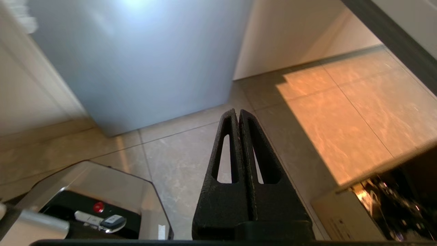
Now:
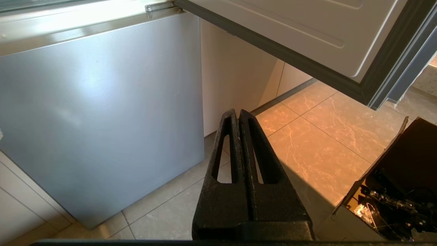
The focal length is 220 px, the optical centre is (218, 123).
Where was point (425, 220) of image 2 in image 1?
[425, 226]
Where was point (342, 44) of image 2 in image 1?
out of view
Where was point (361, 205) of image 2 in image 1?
[364, 191]
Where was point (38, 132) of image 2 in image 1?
[71, 33]
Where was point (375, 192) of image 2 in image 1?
[384, 185]
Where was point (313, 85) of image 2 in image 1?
[365, 56]
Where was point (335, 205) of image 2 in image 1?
[339, 183]
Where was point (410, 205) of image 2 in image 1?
[416, 207]
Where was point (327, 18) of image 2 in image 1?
out of view
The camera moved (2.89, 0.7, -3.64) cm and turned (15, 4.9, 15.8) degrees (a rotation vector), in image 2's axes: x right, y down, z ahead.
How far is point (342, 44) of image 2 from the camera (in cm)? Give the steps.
In image 1: out of view, so can't triangulate
Depth by eye ≈ 32.2 cm
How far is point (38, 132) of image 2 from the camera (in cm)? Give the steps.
In image 1: (71, 33)
Lens distortion: small
With the camera's turn undone = (71, 33) rotated by (-15, -4.9, -15.8) degrees = (38, 136)
Disparity in y = 136 - 132 = 4 px, too small to triangulate
Depth by eye ≈ 57.8 cm
